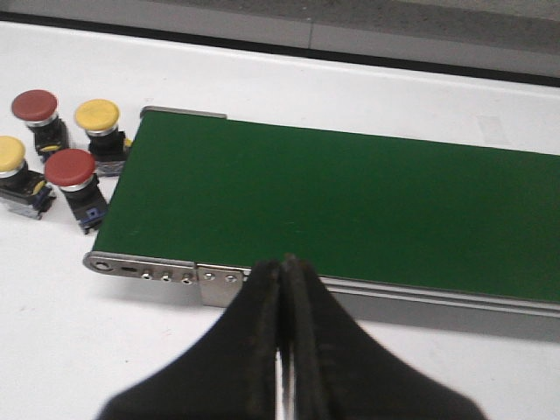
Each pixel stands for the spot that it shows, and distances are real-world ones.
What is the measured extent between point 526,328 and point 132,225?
0.339 meters

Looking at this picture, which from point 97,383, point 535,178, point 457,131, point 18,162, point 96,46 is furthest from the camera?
point 96,46

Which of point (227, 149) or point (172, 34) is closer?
point (227, 149)

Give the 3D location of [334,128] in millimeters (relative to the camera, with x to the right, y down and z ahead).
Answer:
(63, -72, 497)

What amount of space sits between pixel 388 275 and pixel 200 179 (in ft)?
0.544

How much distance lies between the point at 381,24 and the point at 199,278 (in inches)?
15.26

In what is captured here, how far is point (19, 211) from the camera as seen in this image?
15.26 inches

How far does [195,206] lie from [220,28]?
31.8 cm

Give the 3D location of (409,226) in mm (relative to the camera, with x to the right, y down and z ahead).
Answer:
(103, 28, 342)

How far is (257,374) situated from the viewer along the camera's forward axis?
0.220 ft

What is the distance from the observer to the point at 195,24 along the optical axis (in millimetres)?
563

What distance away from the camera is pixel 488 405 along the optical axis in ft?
1.089

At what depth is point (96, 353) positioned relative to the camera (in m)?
0.331

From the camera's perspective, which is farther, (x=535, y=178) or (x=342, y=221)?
(x=535, y=178)

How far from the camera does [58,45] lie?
54.8 cm

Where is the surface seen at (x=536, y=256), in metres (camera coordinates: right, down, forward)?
(0.197, 0.051, 0.333)

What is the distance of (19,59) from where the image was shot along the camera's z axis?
525 millimetres

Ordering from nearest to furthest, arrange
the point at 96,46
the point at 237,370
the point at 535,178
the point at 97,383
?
the point at 237,370
the point at 97,383
the point at 535,178
the point at 96,46

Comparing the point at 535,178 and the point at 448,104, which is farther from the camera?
the point at 448,104

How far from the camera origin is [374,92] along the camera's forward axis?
539 mm

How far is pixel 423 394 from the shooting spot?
0.062 m

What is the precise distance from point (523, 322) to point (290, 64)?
388mm

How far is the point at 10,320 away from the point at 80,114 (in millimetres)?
177
